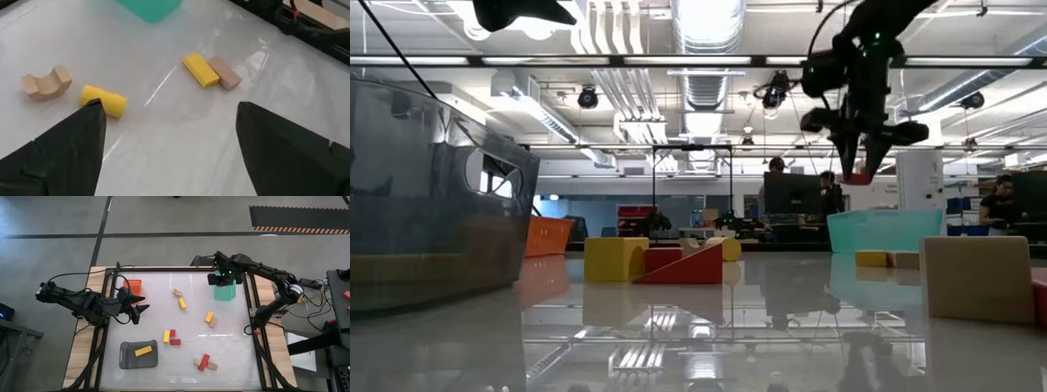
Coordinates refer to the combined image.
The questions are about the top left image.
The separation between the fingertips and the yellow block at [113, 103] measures 12.3in.
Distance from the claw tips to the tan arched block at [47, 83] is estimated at 13.7in.
